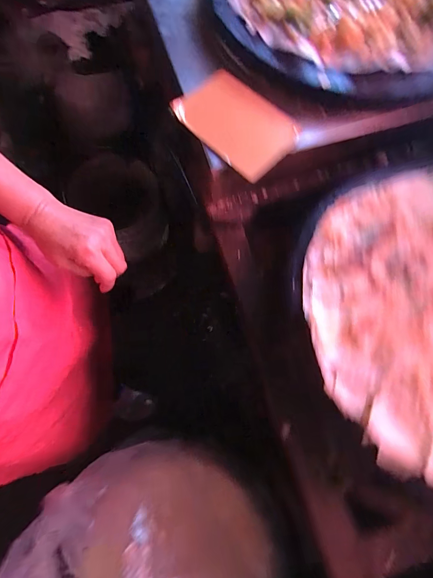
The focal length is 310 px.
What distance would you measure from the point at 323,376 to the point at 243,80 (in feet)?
1.198

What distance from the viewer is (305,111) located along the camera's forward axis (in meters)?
0.366

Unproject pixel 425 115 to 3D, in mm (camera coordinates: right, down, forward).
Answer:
(270, -227, 371)

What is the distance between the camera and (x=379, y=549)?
1.145ft

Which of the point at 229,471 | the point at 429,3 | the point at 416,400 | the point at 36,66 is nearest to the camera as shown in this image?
the point at 416,400

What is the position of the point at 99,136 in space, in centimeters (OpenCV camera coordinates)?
(-40.1, -53.3, 100.9)

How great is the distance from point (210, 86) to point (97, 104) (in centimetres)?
79.7

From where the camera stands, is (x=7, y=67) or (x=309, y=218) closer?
(x=309, y=218)

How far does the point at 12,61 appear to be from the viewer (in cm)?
90.6

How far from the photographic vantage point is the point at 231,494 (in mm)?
627

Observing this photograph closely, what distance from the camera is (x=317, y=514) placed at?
1.181 feet

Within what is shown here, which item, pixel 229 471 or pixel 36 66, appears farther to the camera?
pixel 36 66

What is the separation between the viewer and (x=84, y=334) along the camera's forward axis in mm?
574

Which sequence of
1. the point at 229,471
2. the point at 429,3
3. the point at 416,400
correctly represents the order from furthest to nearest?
1. the point at 229,471
2. the point at 429,3
3. the point at 416,400

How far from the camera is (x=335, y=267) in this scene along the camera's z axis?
33.3cm

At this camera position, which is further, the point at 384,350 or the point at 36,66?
the point at 36,66

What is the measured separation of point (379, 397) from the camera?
296 millimetres

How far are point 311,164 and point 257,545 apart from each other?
640 millimetres

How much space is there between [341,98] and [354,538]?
1.645ft

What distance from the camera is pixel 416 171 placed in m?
0.367

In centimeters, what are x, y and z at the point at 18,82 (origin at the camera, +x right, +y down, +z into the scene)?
(-62.9, -66.5, 92.0)

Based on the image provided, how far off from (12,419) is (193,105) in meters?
0.426

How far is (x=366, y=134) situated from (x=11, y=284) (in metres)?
0.465
